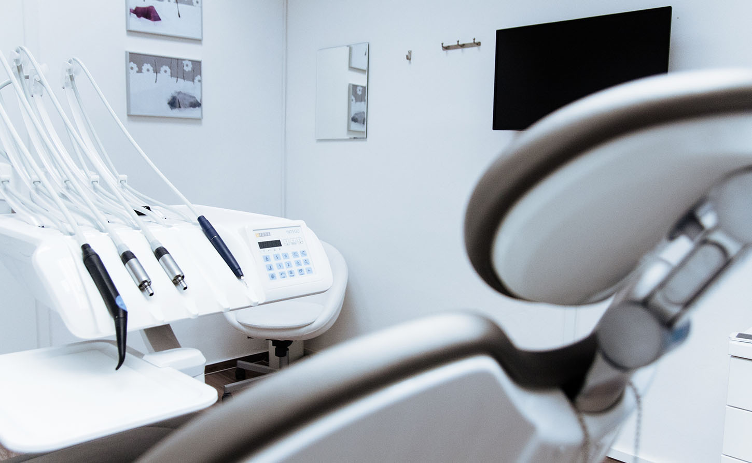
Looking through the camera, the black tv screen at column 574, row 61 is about 4.00 meters away.
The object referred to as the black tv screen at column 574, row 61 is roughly 0.84 meters long.
